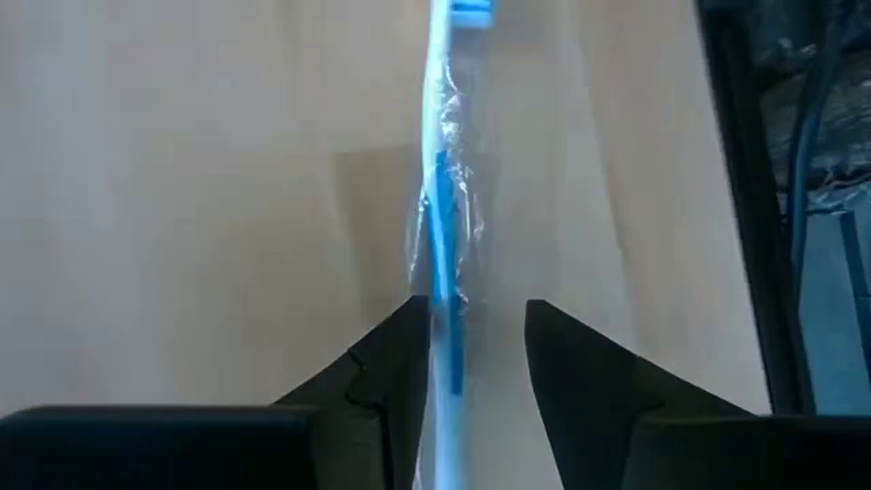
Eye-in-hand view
- Horizontal alignment with the toothbrush requires moving which way, left or right? Tell me briefly.
- Left for the toothbrush.
- How far in front of the end effector tip, along its axis, is the toothbrush (cm)? Answer in a sentence.
- The toothbrush is 2.3 centimetres ahead.
